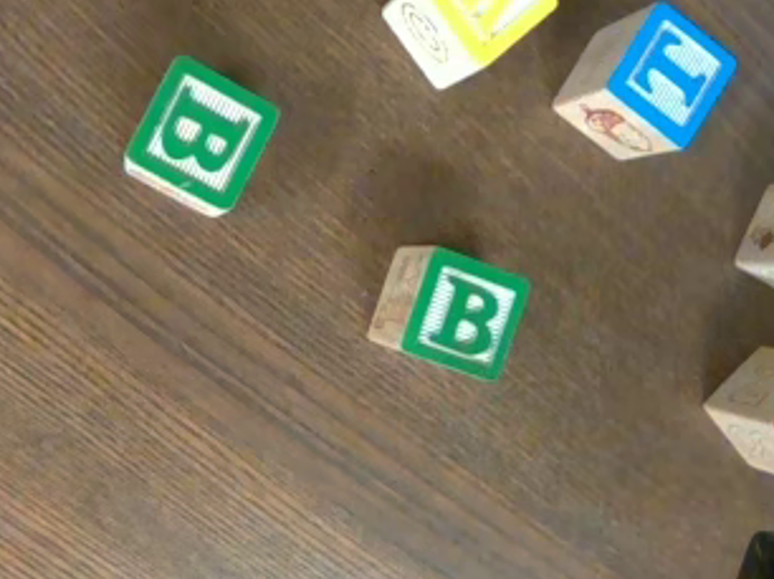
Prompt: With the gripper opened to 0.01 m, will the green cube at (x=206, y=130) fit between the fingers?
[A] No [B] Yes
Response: [A] No

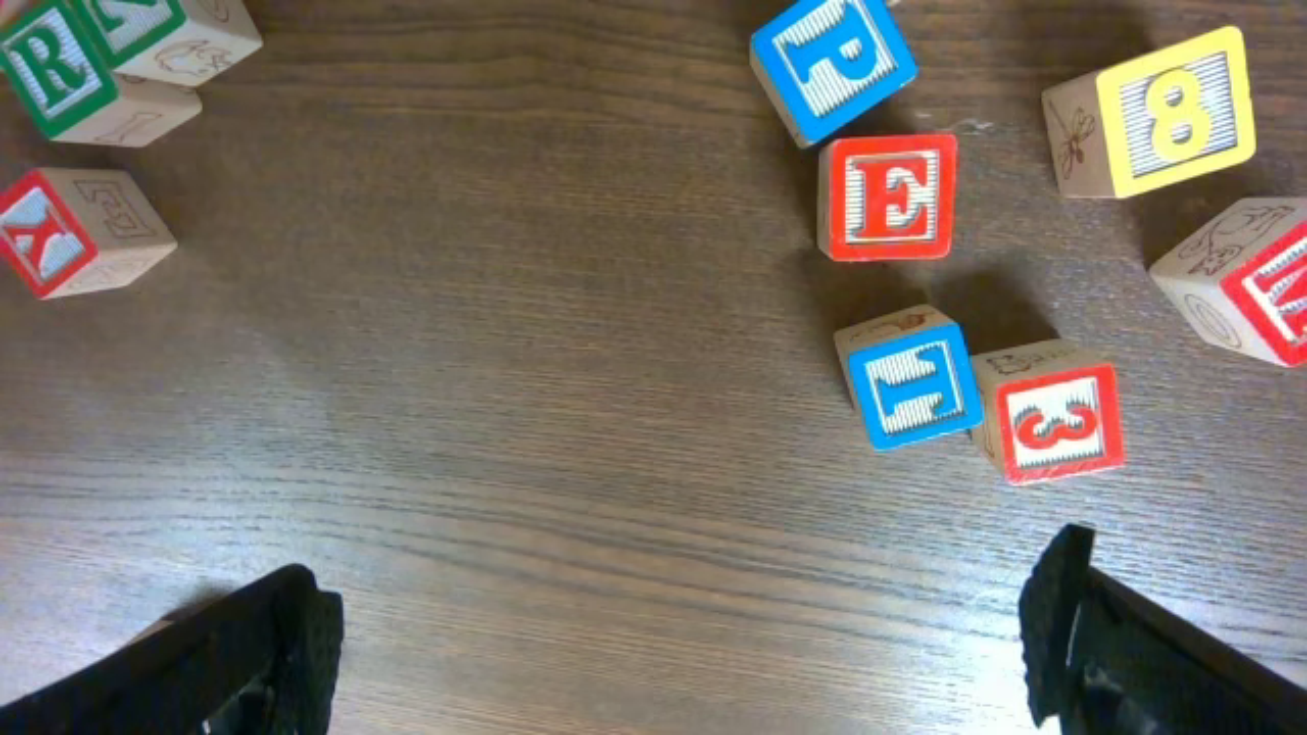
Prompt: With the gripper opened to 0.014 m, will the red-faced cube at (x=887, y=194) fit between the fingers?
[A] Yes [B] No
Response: [B] No

